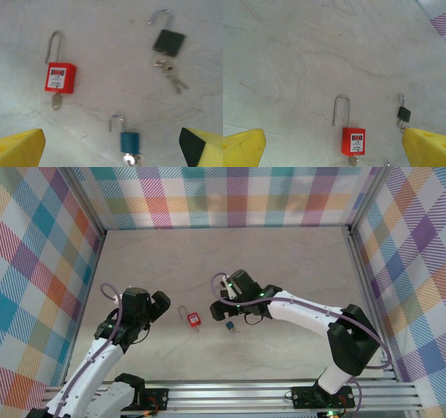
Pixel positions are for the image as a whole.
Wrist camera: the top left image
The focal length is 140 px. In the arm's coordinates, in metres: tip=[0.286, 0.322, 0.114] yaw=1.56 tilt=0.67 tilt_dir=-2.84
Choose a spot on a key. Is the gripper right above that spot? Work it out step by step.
Key: pixel (56, 101)
Where the gripper would land: (129, 120)
Error right in the image ≈ -0.114 m
Error up in the image ≈ 0.029 m
Image right, in the arm's axes = (cos(yaw), sin(yaw)) = (cos(1.56), sin(1.56)) = (0.011, 1.000)
Image up, in the arm's axes = (-sin(yaw), cos(yaw)) = (-1.000, 0.011)
Move = error right × image right + error up × image up = -0.114 × (0.011, 1.000) + 0.029 × (-1.000, 0.011) = (-0.030, -0.114) m
Goal = tip + move = (0.286, 0.322) + (-0.030, -0.114) = (0.256, 0.208) m
Distance to move = √((-0.030)² + (-0.114)²) = 0.118 m
Lined up (within 0.02 m)? 0.118 ≥ 0.02, so no
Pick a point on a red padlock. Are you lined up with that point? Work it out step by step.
Red padlock: pixel (59, 78)
Where the gripper would land: (129, 120)
Error right in the image ≈ -0.096 m
Error up in the image ≈ 0.062 m
Image right, in the arm's axes = (cos(yaw), sin(yaw)) = (cos(1.56), sin(1.56)) = (0.011, 1.000)
Image up, in the arm's axes = (-sin(yaw), cos(yaw)) = (-1.000, 0.011)
Move = error right × image right + error up × image up = -0.096 × (0.011, 1.000) + 0.062 × (-1.000, 0.011) = (-0.063, -0.095) m
Goal = tip + move = (0.286, 0.322) + (-0.063, -0.095) = (0.223, 0.227) m
Distance to move = √((-0.063)² + (-0.095)²) = 0.114 m
Lined up (within 0.02 m)? 0.114 ≥ 0.02, so no
